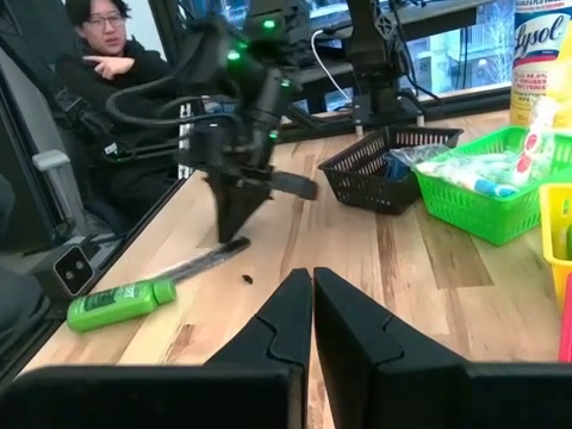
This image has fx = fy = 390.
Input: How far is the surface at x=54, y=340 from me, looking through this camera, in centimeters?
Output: Looks like 36.3 cm.
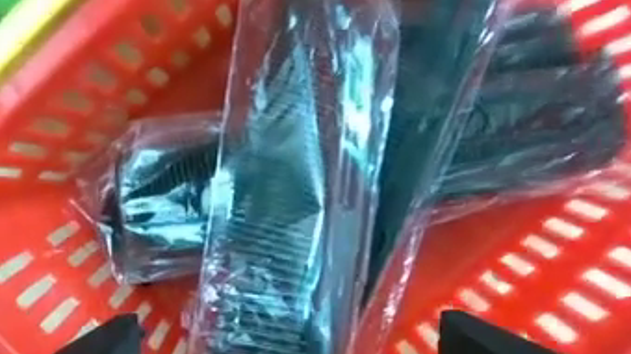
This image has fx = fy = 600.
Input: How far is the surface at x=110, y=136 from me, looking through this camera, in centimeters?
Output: Looks like 14.2 cm.
